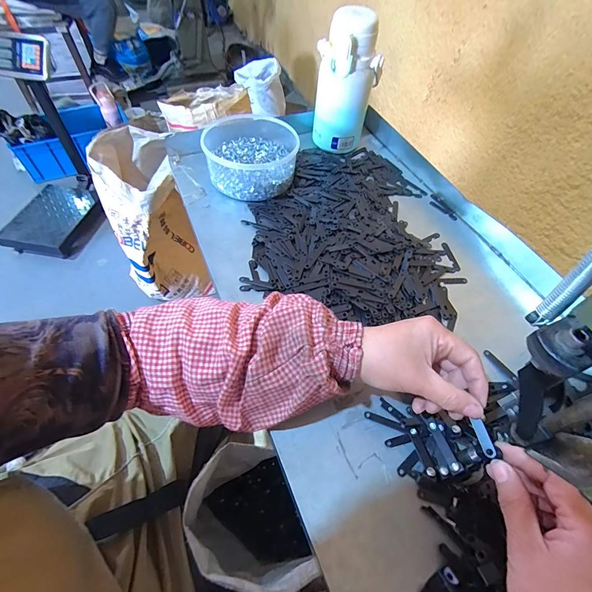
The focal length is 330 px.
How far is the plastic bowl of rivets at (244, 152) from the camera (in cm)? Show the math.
Edge pixels: (200, 146), (300, 146)
Real size ~ 16.6 cm
Size in pixels = 300 - 200 = 100 px
Distance from the camera = focal length * real size / size in pixels = 330 * 16.6 / 100 = 54.8 cm
